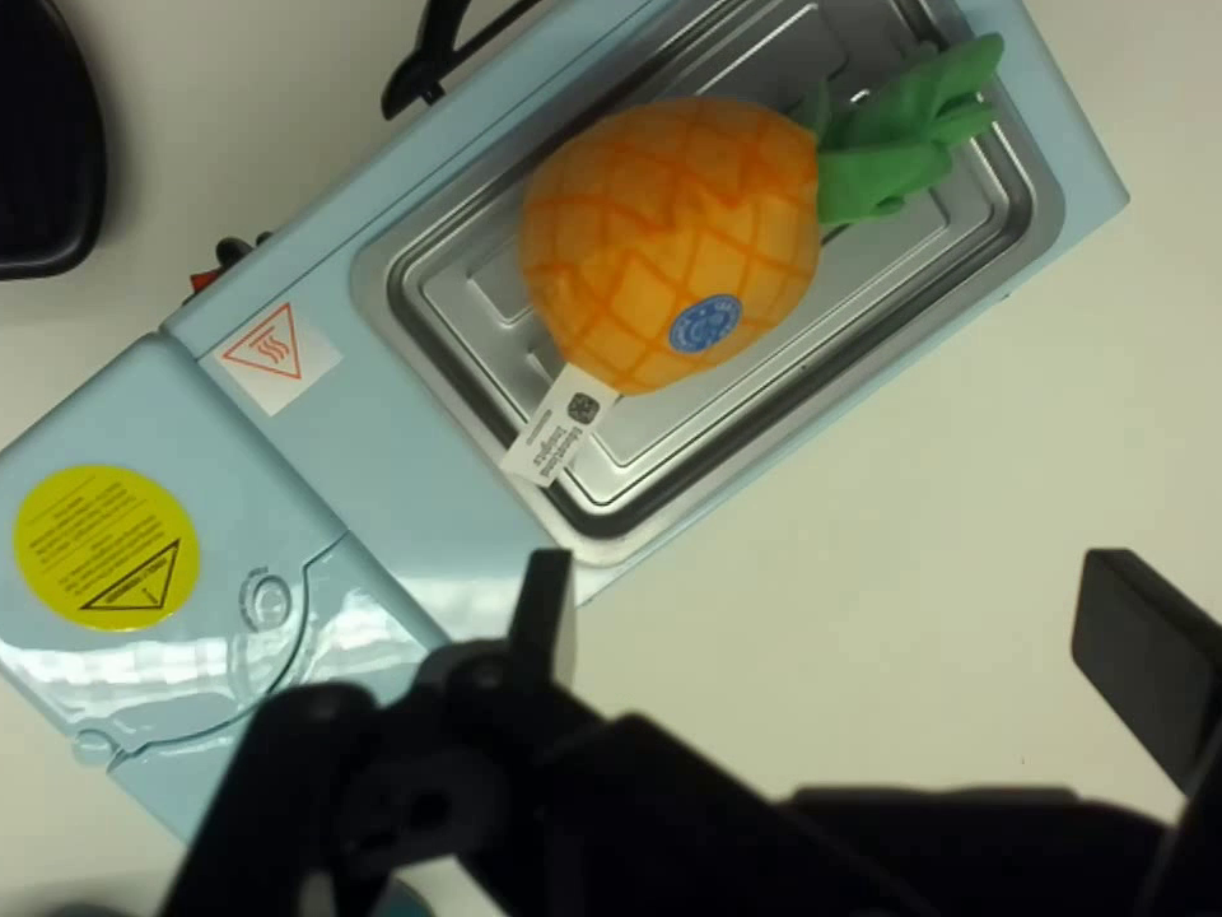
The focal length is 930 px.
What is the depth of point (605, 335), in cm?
27.3
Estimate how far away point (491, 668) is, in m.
0.12
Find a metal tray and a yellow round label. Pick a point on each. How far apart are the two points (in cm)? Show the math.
Metal tray: at (610, 549), depth ≈ 35.9 cm
Yellow round label: at (107, 549), depth ≈ 33.9 cm
Offset across the image ≈ 18.2 cm
Depth offset = 35.9 - 33.9 = 2.0 cm
Distance = sqrt(offset across the image^2 + depth offset^2) = sqrt(18.2^2 + 2.0^2) = 18.3 cm
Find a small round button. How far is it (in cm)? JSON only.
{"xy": [265, 603], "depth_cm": 34.8}
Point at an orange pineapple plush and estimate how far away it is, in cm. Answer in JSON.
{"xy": [674, 248], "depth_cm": 25.8}
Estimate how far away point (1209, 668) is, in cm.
12.5
